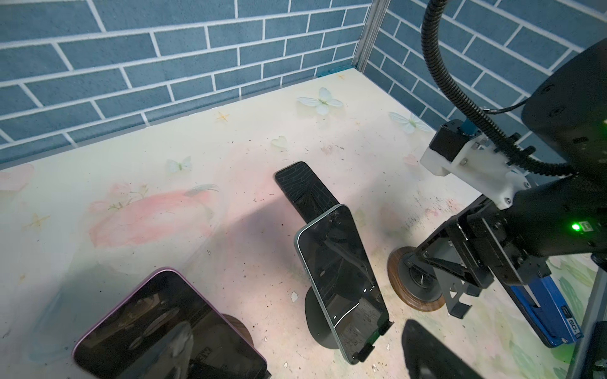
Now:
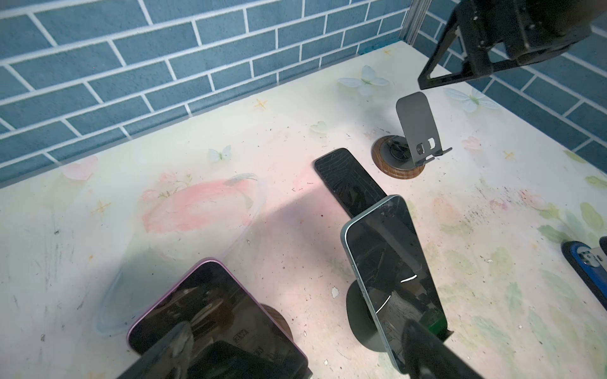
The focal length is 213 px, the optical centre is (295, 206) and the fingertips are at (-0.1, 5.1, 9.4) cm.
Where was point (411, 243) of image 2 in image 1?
[358, 247]
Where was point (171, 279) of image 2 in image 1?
[123, 293]
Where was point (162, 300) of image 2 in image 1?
[111, 314]
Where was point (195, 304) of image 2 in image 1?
[149, 314]
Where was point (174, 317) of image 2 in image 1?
[126, 329]
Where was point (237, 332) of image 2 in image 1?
[201, 350]
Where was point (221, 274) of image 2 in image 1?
[178, 283]
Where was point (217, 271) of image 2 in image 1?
[173, 280]
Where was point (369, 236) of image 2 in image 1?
[319, 241]
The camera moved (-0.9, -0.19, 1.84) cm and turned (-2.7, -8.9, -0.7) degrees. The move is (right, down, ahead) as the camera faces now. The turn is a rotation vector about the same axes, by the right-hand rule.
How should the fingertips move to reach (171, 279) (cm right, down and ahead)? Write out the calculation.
Same point in image 1: (123, 293)
Lens distortion: small
With the camera's turn undone = (123, 293) rotated by (2.7, 8.9, 0.7) degrees = (173, 272)
Parallax in y = 272 - 279 = -7 px, too small to triangulate
Depth ≈ 28.5 cm
Right of the camera ≈ -16.5 cm
Down from the camera ≈ 8.9 cm
From the fingertips = (right, down, depth) - fingertips = (-16.5, 8.9, 28.5) - (-0.1, 5.1, 9.4) = (-16.4, 3.8, 19.1) cm
Between the fingers? no
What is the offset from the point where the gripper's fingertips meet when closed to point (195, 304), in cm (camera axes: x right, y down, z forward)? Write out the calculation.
Same point in image 1: (149, 314)
Lens distortion: small, but non-square pixels can throw off triangulation
Depth ≈ 15.1 cm
Right of the camera ≈ -7.1 cm
Down from the camera ≈ 6.5 cm
From the fingertips = (right, down, depth) - fingertips = (-7.1, 6.5, 15.1) - (-0.1, 5.1, 9.4) = (-7.0, 1.4, 5.7) cm
Between the fingers? no
